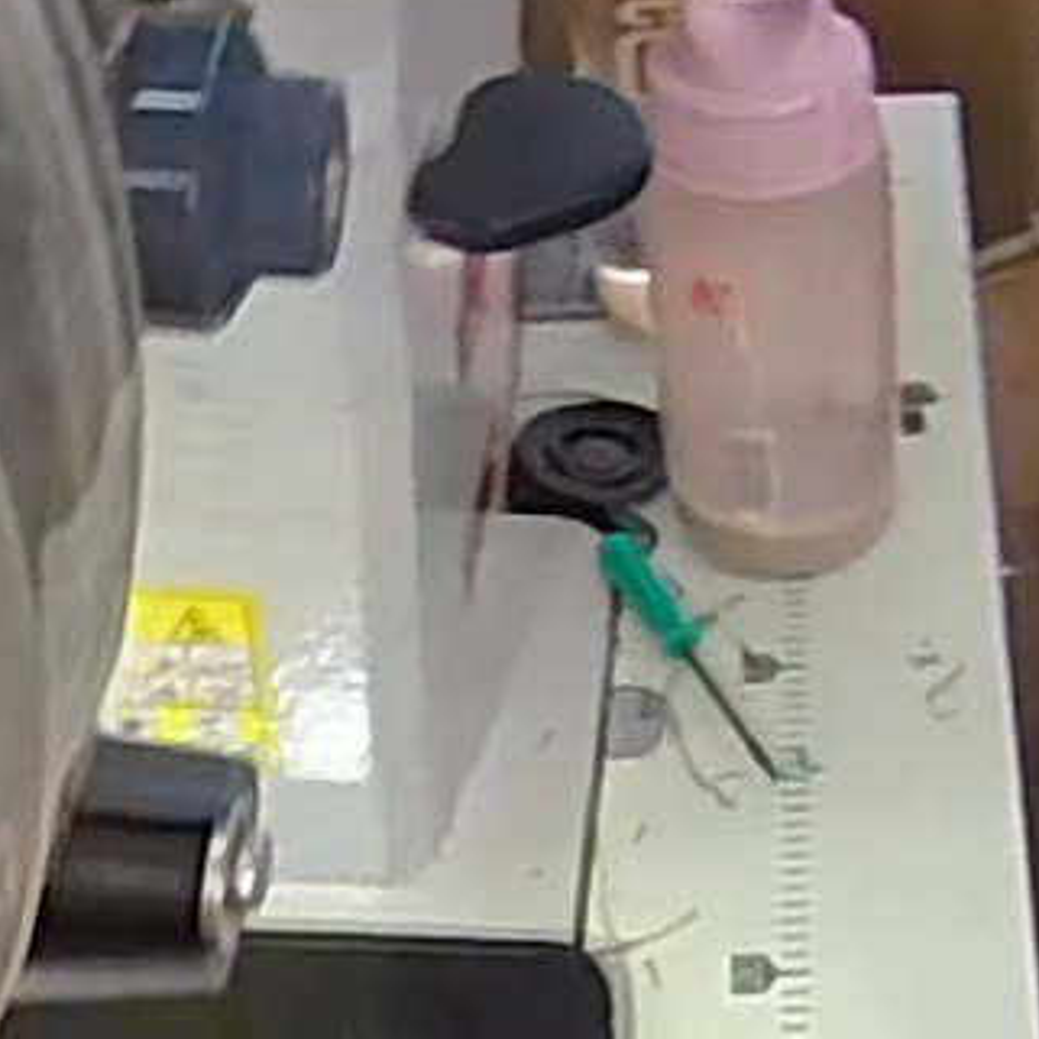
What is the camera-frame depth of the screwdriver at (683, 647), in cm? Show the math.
Edges: (603, 533), (779, 780)
True size parallel to the image plane ≈ 8.7 cm
Size in pixels = √((779 - 603)² + (780 - 533)²) = 303 px
Focal length ≈ 2060 px
Depth = focal length × true size / size in pixels = 2060 × 8.7 / 303 = 59.1 cm
